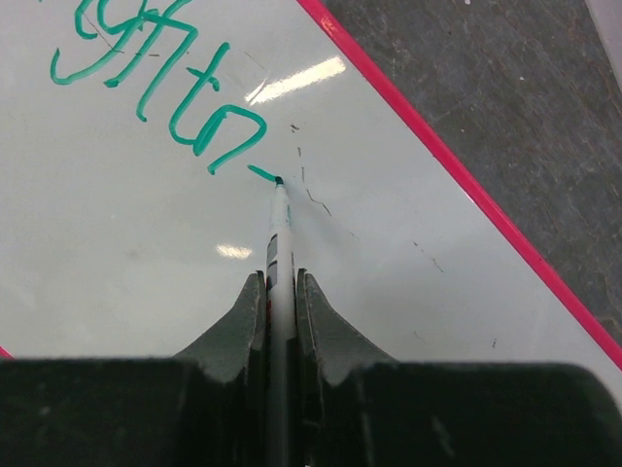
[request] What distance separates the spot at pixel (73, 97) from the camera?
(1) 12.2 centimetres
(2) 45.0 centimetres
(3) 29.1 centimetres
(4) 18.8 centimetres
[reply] (4) 18.8 centimetres
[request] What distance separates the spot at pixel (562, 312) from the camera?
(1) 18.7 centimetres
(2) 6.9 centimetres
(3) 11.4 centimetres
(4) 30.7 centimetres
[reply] (1) 18.7 centimetres
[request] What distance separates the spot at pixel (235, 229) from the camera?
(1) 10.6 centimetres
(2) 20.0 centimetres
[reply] (2) 20.0 centimetres
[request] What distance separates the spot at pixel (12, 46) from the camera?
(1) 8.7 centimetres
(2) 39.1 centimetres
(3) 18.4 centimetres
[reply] (3) 18.4 centimetres
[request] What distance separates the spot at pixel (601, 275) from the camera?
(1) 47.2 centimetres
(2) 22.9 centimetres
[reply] (1) 47.2 centimetres
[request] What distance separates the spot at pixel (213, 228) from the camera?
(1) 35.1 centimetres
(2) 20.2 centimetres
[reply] (2) 20.2 centimetres
